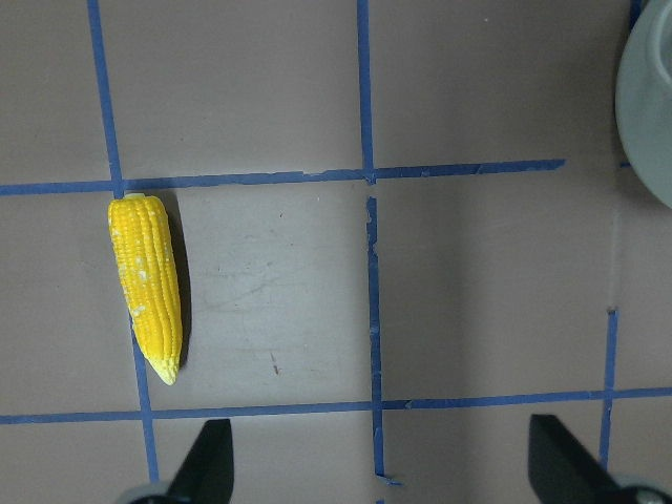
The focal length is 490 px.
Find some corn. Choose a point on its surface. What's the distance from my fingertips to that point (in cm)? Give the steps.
Where the fingertips would meet: pixel (376, 428), depth ≈ 16.0 cm
Corn: pixel (137, 217), depth ≈ 42.4 cm
Ahead = object depth − fingertip depth = 42.4 − 16.0 = 26.4 cm
Right of the fingertips ≈ -18.8 cm
Down from the fingertips ≈ -8.9 cm
Straight-line distance = √(ahead² + right² + down²) = √(26.4² + (-18.8)² + (-8.9)²) = 33.6 cm
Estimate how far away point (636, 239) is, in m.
0.474
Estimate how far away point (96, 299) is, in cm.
48.7
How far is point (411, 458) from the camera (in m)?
0.521
